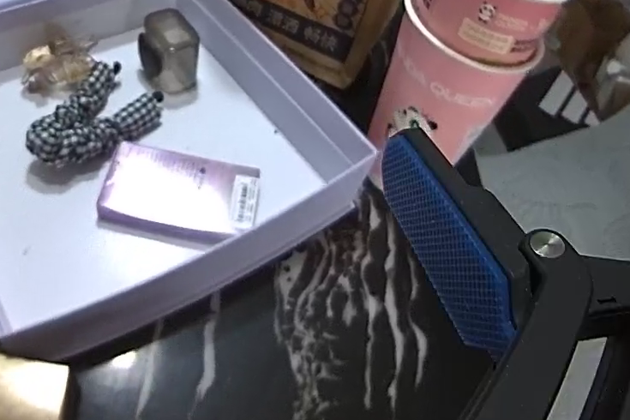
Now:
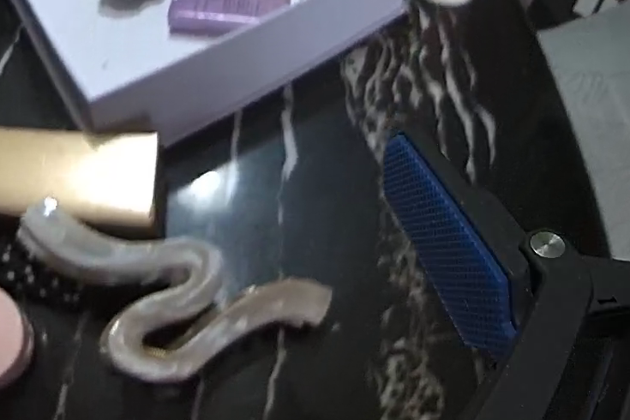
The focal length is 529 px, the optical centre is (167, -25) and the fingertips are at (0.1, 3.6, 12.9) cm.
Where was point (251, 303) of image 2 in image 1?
out of view
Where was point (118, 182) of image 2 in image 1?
[26, 411]
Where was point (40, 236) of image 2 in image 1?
out of view
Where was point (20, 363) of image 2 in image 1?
out of view
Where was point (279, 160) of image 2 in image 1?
[195, 377]
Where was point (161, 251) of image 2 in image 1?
out of view
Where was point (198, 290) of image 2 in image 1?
out of view
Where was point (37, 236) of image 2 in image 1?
out of view
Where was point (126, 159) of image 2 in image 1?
[35, 388]
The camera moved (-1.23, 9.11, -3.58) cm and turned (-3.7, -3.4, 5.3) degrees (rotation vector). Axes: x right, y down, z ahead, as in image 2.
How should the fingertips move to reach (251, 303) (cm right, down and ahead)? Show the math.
Match in image 1: out of view, so can't triangulate
Depth ≈ 17.0 cm
Right of the camera ≈ 3.2 cm
Down from the camera ≈ 12.4 cm
Offset = (right, down, depth) - fingertips = (3.2, 12.4, 17.0) - (0.1, 3.6, 12.9) = (3.1, 8.8, 4.1) cm
Is that point where the fingertips would close? no
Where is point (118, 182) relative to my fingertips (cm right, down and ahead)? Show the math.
Match in image 1: (26, 411)
Lens distortion: too large to triangulate
Depth ≈ 21.3 cm
Right of the camera ≈ -2.1 cm
Down from the camera ≈ 8.8 cm
Offset = (right, down, depth) - fingertips = (-2.1, 8.8, 21.3) - (0.1, 3.6, 12.9) = (-2.2, 5.2, 8.4) cm
Is that point where the fingertips would close? no
